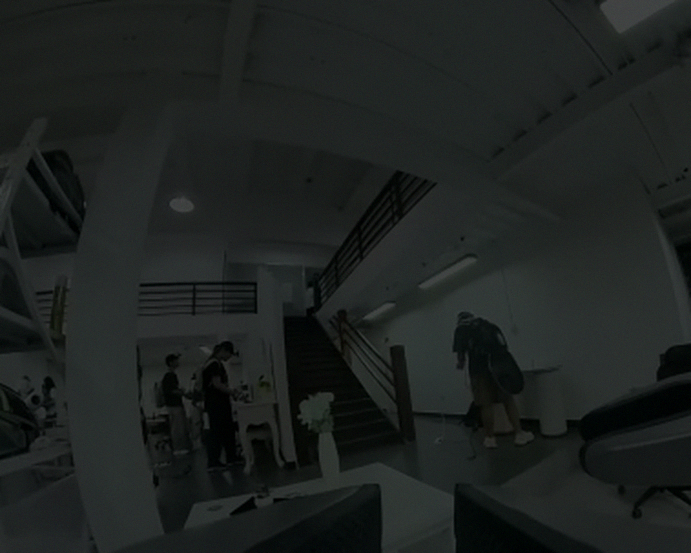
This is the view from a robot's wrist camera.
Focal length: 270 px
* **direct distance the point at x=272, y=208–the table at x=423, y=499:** 6.8 m
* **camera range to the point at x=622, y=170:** 1.9 m
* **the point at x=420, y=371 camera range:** 4.4 m
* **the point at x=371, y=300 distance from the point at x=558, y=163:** 3.9 m
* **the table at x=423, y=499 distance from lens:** 0.6 m
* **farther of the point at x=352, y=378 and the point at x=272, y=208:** the point at x=272, y=208
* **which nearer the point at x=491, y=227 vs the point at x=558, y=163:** the point at x=558, y=163
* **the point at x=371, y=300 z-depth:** 5.3 m
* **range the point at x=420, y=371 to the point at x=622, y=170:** 4.1 m
